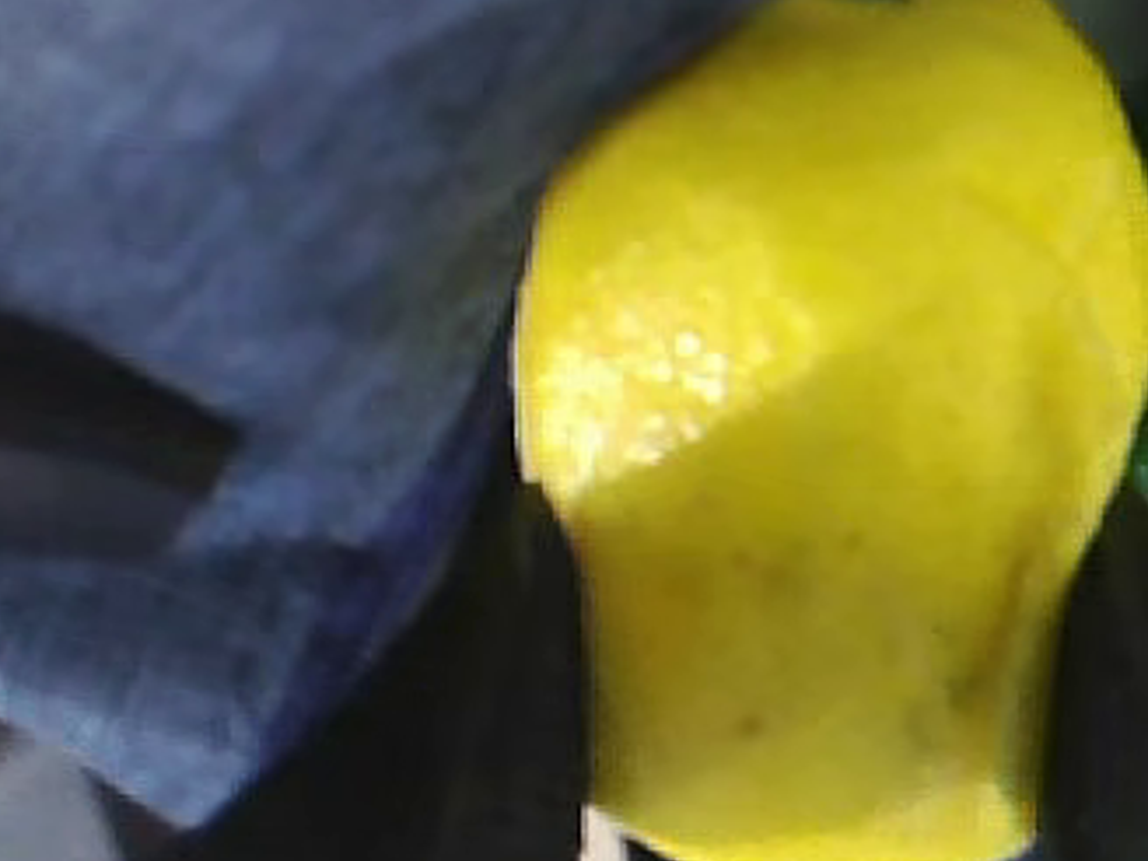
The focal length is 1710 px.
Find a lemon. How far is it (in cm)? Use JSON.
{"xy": [838, 407], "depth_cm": 10.9}
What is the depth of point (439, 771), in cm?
8.1
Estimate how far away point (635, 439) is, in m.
0.111
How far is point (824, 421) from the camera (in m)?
0.109
